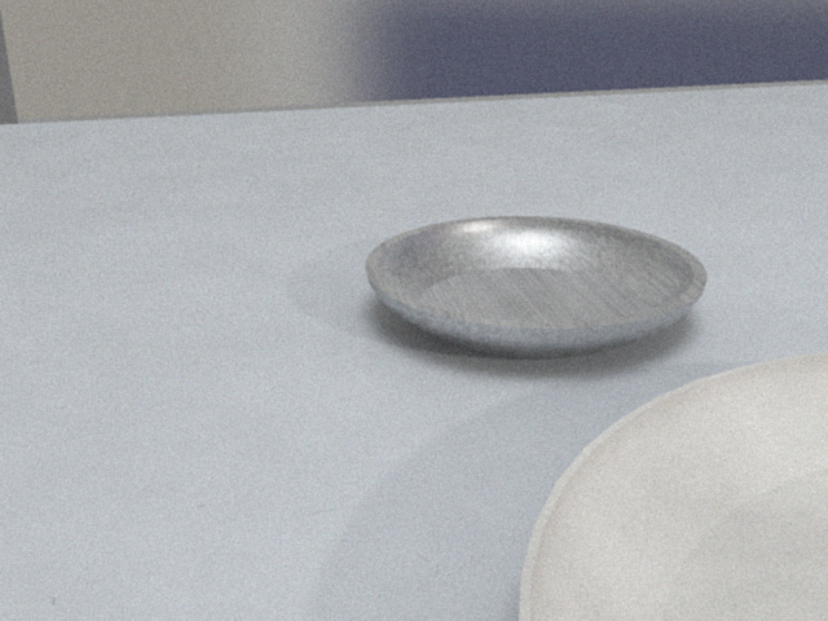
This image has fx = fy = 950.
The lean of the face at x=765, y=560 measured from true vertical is 90 deg.
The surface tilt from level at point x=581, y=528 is 43 deg.
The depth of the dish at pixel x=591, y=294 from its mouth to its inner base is 1.7 cm.
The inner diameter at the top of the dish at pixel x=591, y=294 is 11.7 cm.
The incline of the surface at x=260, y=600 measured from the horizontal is 0 deg.
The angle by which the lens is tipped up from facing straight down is 68 deg.
